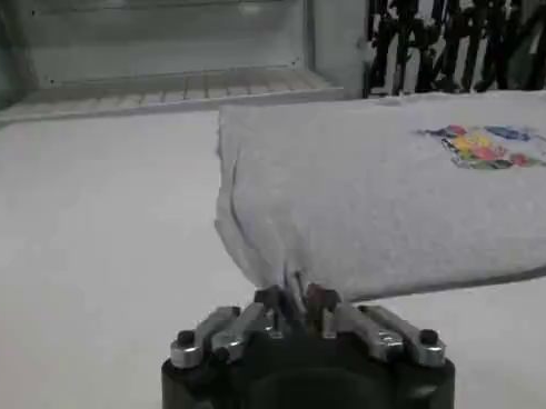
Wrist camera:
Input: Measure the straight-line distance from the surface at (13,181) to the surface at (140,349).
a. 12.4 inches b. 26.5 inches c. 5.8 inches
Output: a.
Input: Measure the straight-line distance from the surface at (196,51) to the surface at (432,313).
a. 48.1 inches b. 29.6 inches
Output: a.
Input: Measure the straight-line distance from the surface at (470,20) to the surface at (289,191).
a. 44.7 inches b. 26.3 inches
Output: a.
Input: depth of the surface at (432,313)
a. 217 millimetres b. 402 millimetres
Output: a.
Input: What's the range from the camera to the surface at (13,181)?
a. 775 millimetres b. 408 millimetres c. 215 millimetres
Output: b.
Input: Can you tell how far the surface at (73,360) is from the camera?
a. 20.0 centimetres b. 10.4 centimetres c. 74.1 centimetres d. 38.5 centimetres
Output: a.
